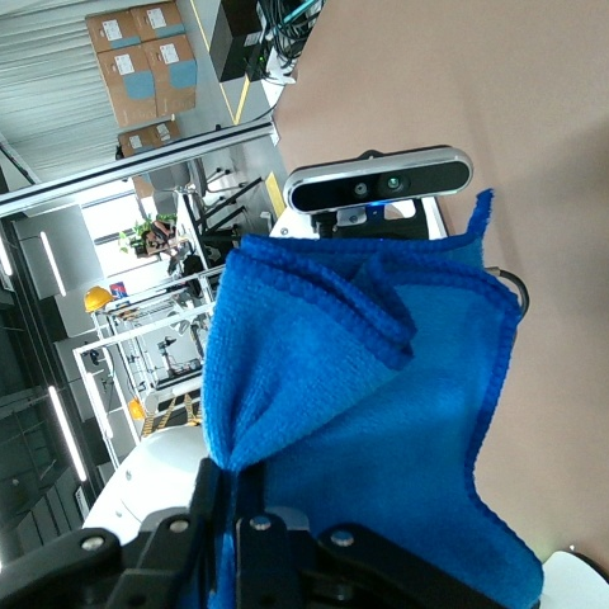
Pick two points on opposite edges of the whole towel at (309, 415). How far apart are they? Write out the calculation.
Physical size ≈ 9.7 cm
Endpoints: (204, 425), (496, 400)
Size in pixels = √((496 - 204)² + (425 - 400)²) = 293 px
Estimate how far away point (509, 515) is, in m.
0.828
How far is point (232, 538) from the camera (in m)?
0.132
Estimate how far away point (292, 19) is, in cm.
90.6
